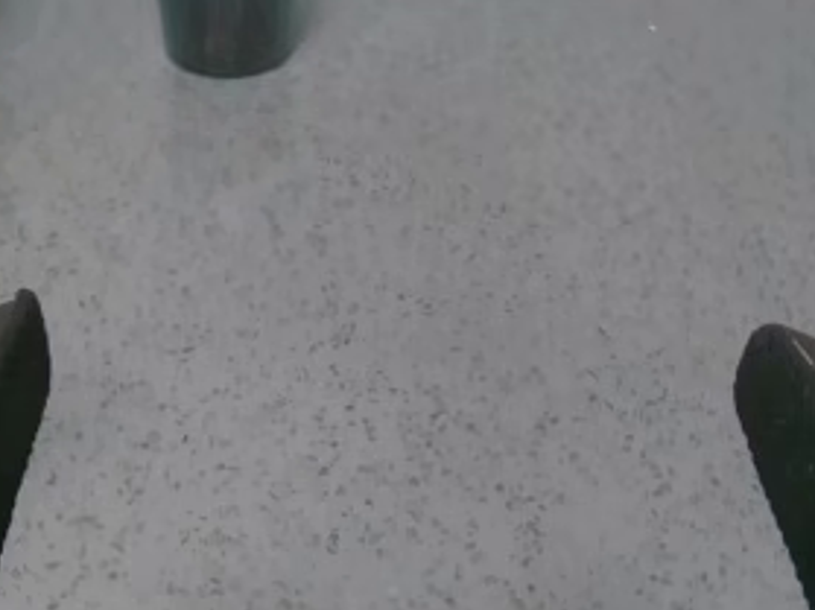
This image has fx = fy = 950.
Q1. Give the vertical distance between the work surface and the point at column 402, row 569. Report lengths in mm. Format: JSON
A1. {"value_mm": 0}

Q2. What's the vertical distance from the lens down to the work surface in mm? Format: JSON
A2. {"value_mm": 257}

